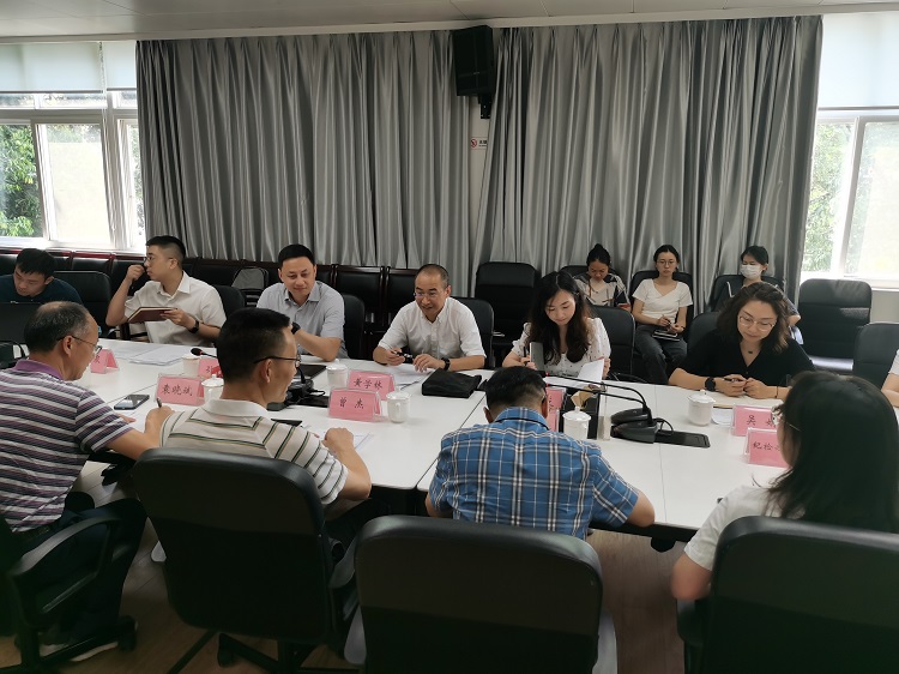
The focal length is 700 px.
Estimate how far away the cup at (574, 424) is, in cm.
229.8
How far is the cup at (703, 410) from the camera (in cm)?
250.6
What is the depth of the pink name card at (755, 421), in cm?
251.7
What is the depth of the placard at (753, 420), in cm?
251.7
